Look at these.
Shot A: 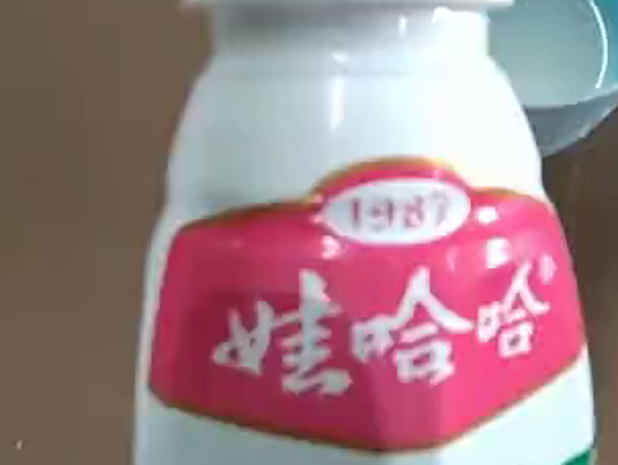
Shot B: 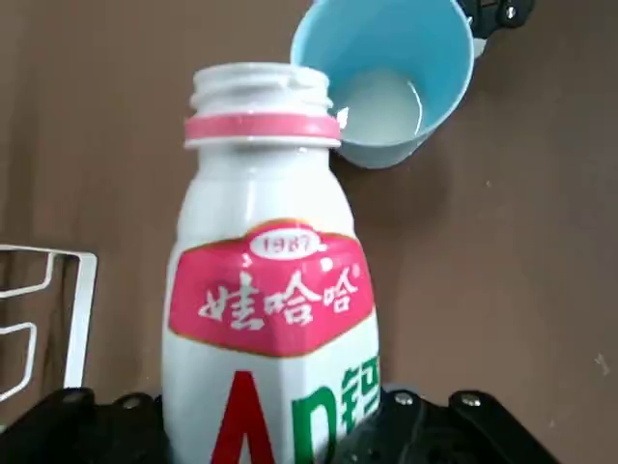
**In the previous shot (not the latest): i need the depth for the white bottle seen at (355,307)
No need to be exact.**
74mm

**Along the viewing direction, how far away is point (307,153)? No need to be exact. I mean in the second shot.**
84mm

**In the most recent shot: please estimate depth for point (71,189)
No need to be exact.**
270mm

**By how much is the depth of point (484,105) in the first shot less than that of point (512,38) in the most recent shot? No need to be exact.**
148mm

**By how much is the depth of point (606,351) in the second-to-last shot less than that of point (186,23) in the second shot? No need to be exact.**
50mm

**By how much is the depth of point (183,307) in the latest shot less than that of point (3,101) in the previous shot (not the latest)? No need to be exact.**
184mm

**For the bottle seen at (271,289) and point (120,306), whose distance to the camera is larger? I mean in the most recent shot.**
Point (120,306)

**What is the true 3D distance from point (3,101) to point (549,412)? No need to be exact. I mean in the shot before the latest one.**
223mm

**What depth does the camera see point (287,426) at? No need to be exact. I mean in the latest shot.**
77mm

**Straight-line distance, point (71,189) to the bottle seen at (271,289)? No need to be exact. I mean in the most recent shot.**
261mm

